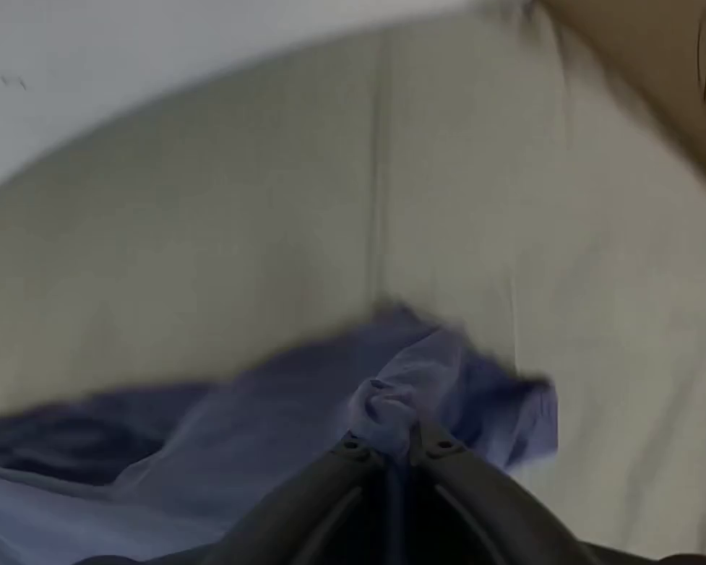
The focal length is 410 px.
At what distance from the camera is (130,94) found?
60.2cm

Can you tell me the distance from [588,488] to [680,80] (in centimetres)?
41.1

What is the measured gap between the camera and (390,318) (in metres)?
0.301

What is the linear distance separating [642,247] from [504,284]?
0.127 metres

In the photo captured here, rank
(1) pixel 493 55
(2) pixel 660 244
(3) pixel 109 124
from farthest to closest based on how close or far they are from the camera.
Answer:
(3) pixel 109 124 → (1) pixel 493 55 → (2) pixel 660 244

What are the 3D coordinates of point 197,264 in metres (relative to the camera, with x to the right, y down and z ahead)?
(-0.149, -0.016, 0.377)

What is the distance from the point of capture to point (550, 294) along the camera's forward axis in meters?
0.282

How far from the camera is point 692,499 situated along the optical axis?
0.589ft

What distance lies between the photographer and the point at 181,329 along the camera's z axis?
13.43 inches

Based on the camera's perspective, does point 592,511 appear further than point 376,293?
No

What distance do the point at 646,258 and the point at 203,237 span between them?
0.406 metres

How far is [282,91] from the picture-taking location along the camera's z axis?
510mm

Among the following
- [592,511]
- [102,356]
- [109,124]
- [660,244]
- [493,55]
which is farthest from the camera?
[109,124]

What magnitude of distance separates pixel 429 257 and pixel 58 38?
68.2cm

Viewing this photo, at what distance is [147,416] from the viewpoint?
0.297m

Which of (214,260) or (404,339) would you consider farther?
(214,260)

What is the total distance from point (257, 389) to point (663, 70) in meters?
0.516

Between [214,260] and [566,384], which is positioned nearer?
[566,384]

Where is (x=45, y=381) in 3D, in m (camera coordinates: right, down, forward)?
(-0.325, 0.108, 0.351)

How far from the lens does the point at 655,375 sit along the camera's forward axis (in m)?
0.229

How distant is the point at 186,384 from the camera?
31.1 centimetres

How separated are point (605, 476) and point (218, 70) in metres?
0.725

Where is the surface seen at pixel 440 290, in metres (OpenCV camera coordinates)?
(0.066, 0.006, 0.305)
